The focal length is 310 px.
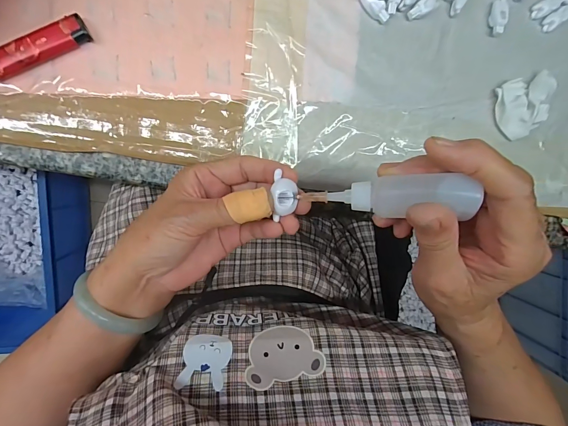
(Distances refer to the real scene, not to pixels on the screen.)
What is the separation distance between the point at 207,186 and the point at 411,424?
0.648ft

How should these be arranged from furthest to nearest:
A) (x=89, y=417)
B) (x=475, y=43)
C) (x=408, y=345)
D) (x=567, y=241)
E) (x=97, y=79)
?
(x=567, y=241) > (x=475, y=43) > (x=97, y=79) > (x=408, y=345) > (x=89, y=417)

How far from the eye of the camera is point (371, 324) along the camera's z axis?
0.261 metres

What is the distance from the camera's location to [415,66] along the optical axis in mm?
278

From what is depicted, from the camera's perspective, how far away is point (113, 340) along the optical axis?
0.217 m

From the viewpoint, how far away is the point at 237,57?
249 millimetres

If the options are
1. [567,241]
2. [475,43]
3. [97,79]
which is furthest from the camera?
[567,241]

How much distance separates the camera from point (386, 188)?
16.9cm

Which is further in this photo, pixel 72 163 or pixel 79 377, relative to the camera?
pixel 72 163

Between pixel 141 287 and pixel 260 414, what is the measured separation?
114 millimetres

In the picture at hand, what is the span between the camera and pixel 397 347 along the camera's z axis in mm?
209

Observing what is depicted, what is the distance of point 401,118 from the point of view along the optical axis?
0.279 m

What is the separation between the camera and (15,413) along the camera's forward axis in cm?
21.1

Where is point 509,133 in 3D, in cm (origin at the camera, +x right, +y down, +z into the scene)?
(20.3, -7.1, 29.0)

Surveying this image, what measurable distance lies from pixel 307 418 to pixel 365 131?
222 mm

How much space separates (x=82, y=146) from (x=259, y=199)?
156 mm

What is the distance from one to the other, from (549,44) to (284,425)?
0.385 m

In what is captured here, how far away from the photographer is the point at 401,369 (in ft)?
0.652

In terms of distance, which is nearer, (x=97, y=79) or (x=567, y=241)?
(x=97, y=79)

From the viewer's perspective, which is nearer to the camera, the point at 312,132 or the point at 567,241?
the point at 312,132

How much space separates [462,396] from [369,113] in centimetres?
21.8

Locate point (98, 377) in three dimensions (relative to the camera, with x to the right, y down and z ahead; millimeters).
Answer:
(-140, 124, 223)

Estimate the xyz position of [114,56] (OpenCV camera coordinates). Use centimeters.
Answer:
(-13.0, -12.0, 23.6)
